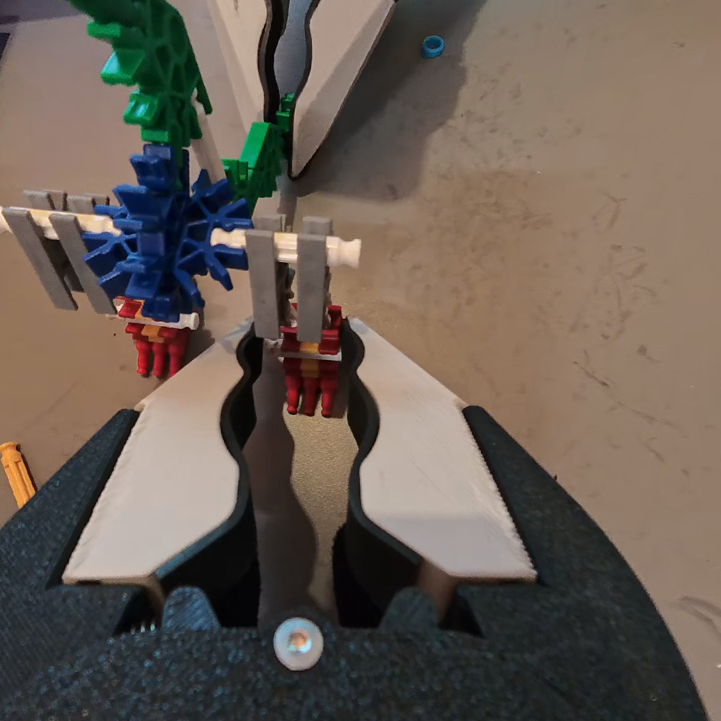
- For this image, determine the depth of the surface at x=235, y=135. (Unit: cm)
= 19.0
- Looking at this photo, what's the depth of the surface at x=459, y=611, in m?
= 0.063
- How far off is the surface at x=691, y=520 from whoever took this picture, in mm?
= 153
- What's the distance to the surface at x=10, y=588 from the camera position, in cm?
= 5.4
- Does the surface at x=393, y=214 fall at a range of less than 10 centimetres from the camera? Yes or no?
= No
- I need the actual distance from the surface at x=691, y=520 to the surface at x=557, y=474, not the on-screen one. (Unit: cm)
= 4.2
